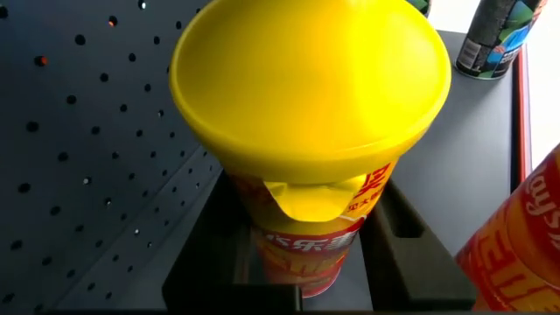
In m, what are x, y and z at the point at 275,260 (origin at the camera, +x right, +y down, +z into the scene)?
(-0.001, 0.036, 0.107)

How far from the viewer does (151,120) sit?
0.806 ft

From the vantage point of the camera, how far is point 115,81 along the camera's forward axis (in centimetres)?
21.5

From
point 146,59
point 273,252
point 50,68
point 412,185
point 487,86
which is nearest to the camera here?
point 273,252

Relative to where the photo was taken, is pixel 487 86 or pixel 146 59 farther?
pixel 487 86

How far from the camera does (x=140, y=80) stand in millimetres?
233

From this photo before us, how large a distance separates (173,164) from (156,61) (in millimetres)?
95

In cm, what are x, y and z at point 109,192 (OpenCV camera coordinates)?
(-13.7, 2.2, 23.0)

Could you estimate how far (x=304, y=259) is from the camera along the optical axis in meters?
0.099

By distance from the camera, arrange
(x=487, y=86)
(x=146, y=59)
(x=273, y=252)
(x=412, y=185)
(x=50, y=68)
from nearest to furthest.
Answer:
1. (x=273, y=252)
2. (x=50, y=68)
3. (x=146, y=59)
4. (x=412, y=185)
5. (x=487, y=86)

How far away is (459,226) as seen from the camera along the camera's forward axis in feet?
0.846

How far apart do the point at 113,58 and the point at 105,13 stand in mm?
30

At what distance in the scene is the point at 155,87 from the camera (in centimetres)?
24.4

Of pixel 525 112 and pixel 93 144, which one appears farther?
pixel 525 112

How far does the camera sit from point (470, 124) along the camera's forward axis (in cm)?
34.4

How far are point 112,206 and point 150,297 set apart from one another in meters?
0.090

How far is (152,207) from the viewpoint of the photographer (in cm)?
27.0

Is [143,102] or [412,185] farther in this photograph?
[412,185]

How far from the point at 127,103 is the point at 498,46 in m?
0.431

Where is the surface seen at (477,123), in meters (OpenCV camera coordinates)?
(0.241, -0.050, 0.343)

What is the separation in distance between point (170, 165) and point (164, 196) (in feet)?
0.102

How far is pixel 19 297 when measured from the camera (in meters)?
0.193

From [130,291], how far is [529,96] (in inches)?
20.44
